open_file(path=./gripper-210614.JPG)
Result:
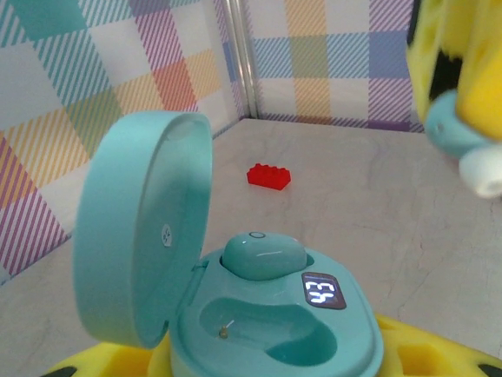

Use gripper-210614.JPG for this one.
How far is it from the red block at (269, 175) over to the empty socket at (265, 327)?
47.3 centimetres.
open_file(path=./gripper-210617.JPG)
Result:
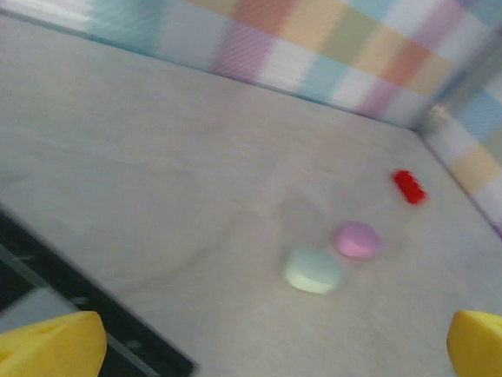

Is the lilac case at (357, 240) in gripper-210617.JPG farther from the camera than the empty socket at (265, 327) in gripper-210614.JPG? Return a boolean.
True
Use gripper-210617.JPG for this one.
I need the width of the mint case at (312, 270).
6.0 centimetres.
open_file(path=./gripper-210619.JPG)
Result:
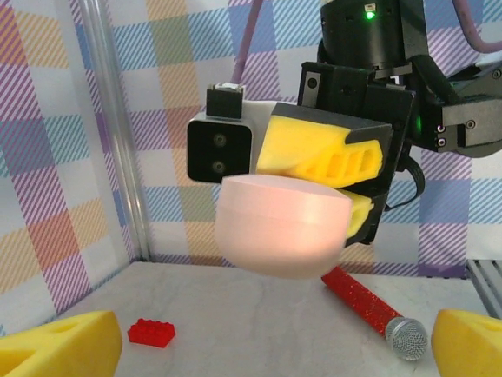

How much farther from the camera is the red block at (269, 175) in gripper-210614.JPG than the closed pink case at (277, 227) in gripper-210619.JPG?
42.5 centimetres.
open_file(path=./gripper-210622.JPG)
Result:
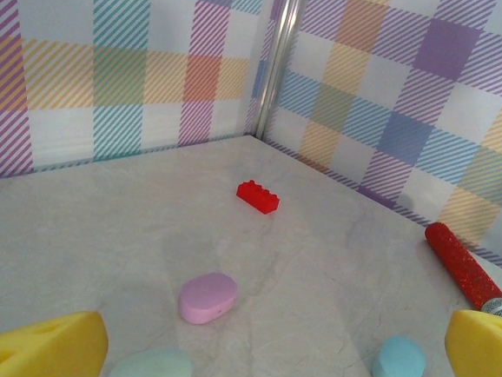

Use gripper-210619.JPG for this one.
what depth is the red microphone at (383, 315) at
47.0 centimetres.
